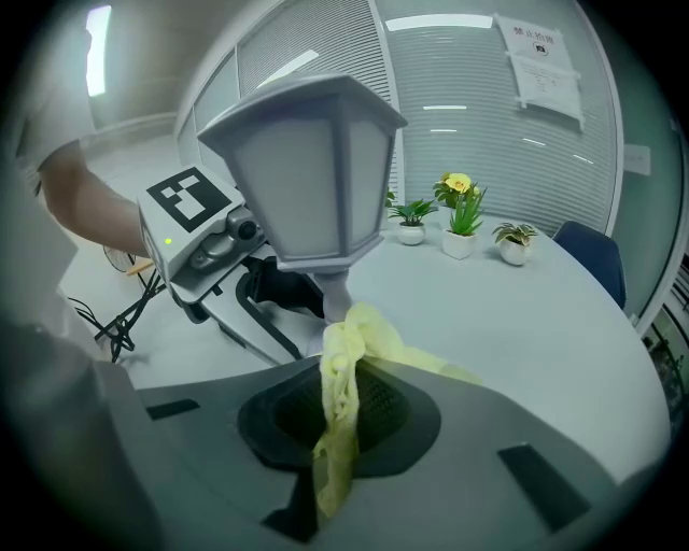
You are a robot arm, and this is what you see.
Query: Let me know the depth of the point at [472, 211]. Report lengths in m. A rough figure will do.
Result: 0.22
Query: What margin of depth does the point at [396, 167] have over the point at [306, 288] (m)? A rough figure will do.
Result: 0.47
Query: Depth comparison between the point at [462, 248] and the point at [319, 327]: which is farther?
Result: point at [462, 248]
